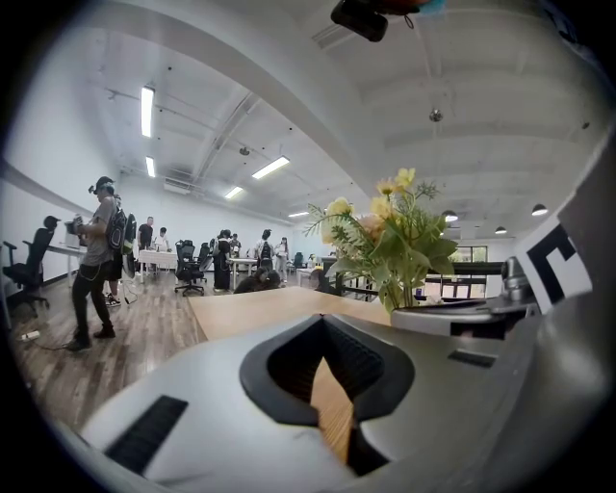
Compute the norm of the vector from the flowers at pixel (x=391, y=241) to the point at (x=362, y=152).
approximately 77.4 in
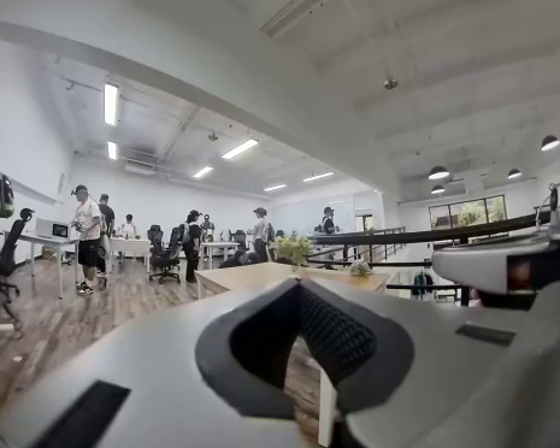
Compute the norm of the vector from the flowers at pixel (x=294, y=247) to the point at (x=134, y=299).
approximately 104.6 in
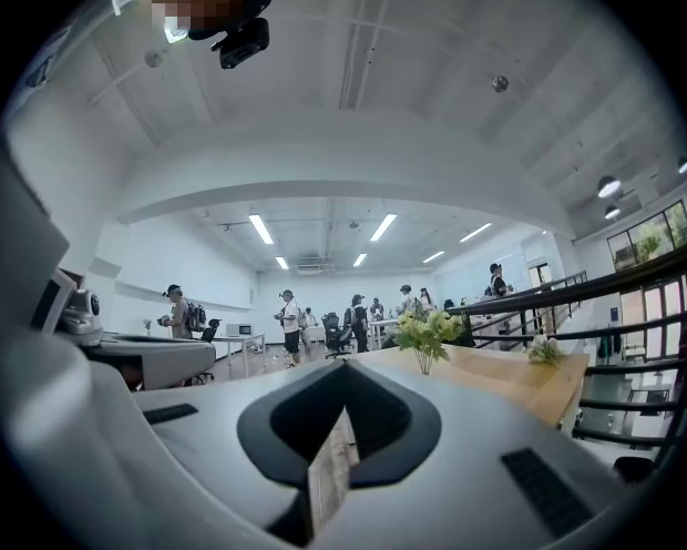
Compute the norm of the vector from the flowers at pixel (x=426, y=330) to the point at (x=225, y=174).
approximately 65.9 in
